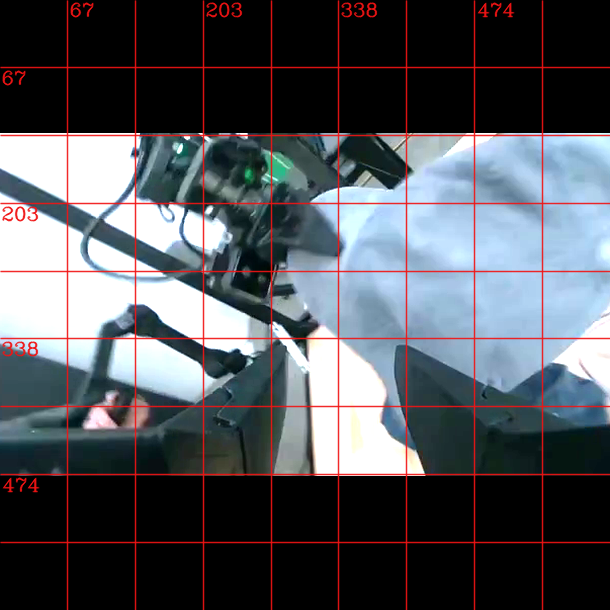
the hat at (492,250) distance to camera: 17.3 centimetres.
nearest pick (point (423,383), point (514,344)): Point (423,383).
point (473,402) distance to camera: 6.6 centimetres.
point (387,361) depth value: 20.9 centimetres.
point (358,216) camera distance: 23.1 centimetres.
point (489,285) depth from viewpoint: 17.1 centimetres.
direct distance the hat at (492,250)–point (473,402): 13.5 centimetres.
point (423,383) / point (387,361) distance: 13.0 centimetres.
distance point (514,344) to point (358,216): 12.8 centimetres.
